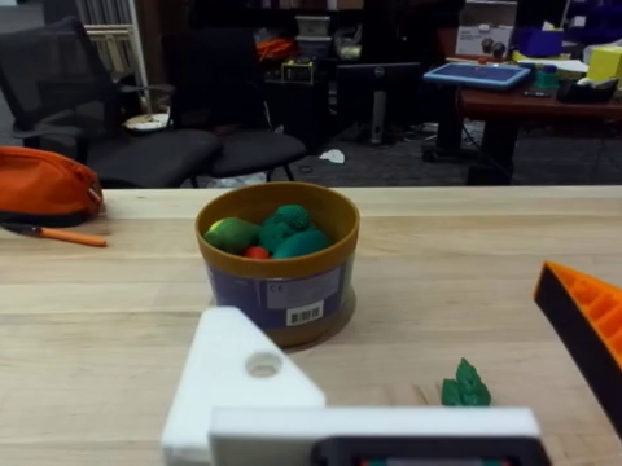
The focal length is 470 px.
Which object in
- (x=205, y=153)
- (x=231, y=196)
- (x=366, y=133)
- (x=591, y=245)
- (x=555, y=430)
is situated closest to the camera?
(x=555, y=430)

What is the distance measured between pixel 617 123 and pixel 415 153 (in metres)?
1.57

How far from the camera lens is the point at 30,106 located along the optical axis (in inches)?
62.95

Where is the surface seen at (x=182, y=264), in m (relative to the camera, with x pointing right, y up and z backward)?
(-0.140, -0.035, -0.516)

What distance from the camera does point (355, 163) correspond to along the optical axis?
3031 millimetres

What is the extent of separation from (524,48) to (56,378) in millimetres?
2017

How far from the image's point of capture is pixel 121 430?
336 millimetres

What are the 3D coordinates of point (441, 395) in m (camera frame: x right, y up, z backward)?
(0.095, -0.119, -0.342)

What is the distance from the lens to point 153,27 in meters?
3.11

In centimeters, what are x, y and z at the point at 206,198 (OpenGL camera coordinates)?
(-14.3, 4.7, -65.3)

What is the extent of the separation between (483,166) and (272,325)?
1.39 m

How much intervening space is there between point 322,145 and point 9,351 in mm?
3006

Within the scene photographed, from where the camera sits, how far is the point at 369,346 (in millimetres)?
405

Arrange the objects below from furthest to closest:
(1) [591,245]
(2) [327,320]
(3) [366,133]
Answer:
1. (3) [366,133]
2. (1) [591,245]
3. (2) [327,320]

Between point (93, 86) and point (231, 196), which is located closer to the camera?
point (231, 196)

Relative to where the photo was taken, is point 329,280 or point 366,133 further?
point 366,133

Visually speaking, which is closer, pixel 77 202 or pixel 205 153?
pixel 77 202

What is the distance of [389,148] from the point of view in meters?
3.28

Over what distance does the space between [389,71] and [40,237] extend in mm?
2919

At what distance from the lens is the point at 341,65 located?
314.7cm

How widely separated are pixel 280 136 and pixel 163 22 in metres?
1.59

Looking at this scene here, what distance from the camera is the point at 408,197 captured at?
65.1 cm

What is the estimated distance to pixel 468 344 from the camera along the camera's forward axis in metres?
0.40
